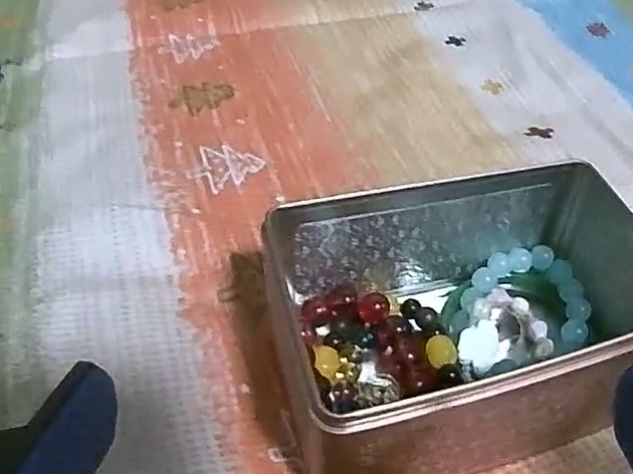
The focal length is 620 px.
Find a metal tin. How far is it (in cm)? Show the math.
Pixel: (422, 236)
Edge pixels: (456, 178), (514, 460)
Span in the image = sqrt((514 - 456)^2 + (460 - 178)^2) = 288 px
True span ≈ 11.1 cm
Distance = focal length * true span / span in the image = 620 * 11.1 / 288 = 23.9 cm
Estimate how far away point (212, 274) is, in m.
0.276
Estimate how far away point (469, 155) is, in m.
0.355
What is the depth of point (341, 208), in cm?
23.1
